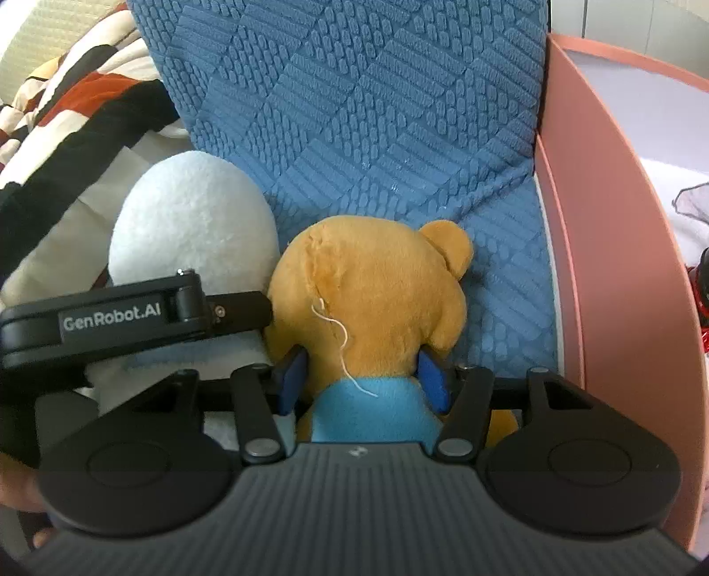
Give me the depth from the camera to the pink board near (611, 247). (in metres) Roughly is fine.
about 0.12 metres
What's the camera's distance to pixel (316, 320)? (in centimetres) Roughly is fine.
about 13 centimetres
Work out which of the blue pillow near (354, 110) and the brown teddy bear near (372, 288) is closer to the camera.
the brown teddy bear
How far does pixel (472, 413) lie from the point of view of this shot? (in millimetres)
about 69 millimetres
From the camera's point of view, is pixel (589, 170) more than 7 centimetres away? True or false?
true
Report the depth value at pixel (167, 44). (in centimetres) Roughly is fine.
about 21 centimetres
